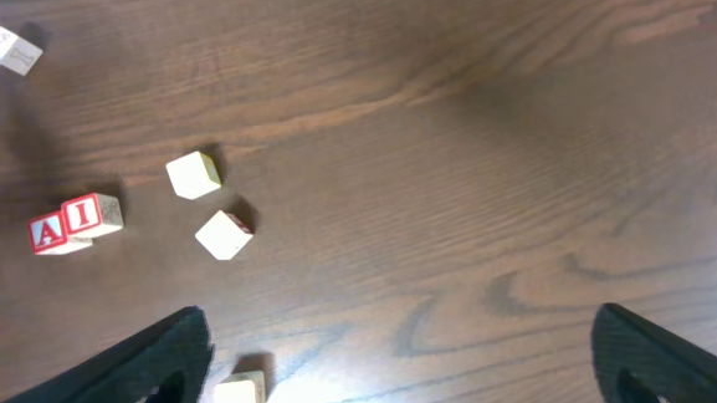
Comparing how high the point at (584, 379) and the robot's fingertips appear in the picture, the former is lower.
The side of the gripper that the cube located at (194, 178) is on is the left.
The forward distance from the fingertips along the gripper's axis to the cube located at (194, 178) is 24.8 cm.
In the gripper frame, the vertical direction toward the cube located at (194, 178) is down.
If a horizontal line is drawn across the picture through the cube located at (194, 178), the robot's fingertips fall below it.
